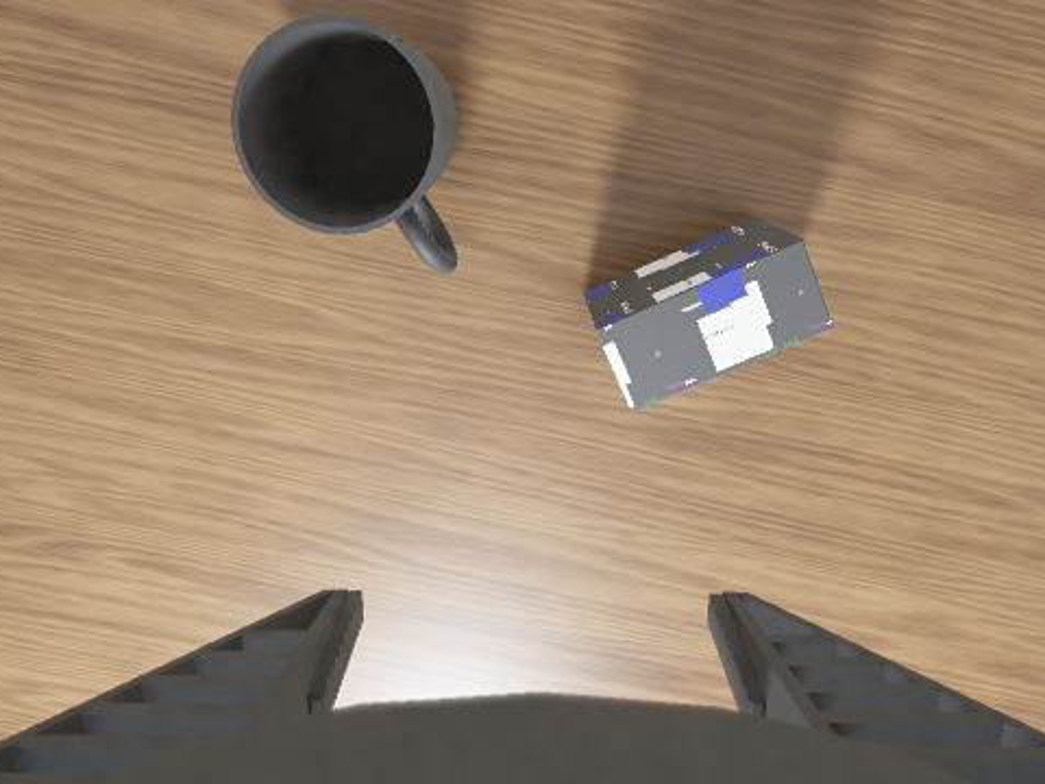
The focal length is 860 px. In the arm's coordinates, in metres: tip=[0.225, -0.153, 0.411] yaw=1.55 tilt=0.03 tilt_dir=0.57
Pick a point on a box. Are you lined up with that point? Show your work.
Box: at (708, 310)
Where the gripper would land: (520, 220)
Error right in the image ≈ 0.086 m
Error up in the image ≈ -0.031 m
Image right, in the arm's axes = (cos(yaw), sin(yaw)) = (cos(1.55), sin(1.55)) = (0.021, 1.000)
Image up, in the arm's axes = (-sin(yaw), cos(yaw)) = (-1.000, 0.021)
Move = error right × image right + error up × image up = 0.086 × (0.021, 1.000) + (-0.031) × (-1.000, 0.021) = (0.033, 0.085) m
Goal = tip + move = (0.225, -0.153) + (0.033, 0.085) = (0.258, -0.068) m
Length of the move = √(0.033² + 0.085²) = 0.091 m
Lined up (within 0.02 m)? 0.091 ≥ 0.02, so no
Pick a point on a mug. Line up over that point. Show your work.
Mug: at (347, 131)
Where the gripper would land: (520, 220)
Error right in the image ≈ -0.090 m
Error up in the image ≈ 0.047 m
Image right, in the arm's axes = (cos(yaw), sin(yaw)) = (cos(1.55), sin(1.55)) = (0.021, 1.000)
Image up, in the arm's axes = (-sin(yaw), cos(yaw)) = (-1.000, 0.021)
Move = error right × image right + error up × image up = -0.090 × (0.021, 1.000) + 0.047 × (-1.000, 0.021) = (-0.049, -0.089) m
Goal = tip + move = (0.225, -0.153) + (-0.049, -0.089) = (0.176, -0.242) m
Length of the move = √((-0.049)² + (-0.089)²) = 0.102 m
Lined up already (within 0.02 m)? 0.102 ≥ 0.02, so no
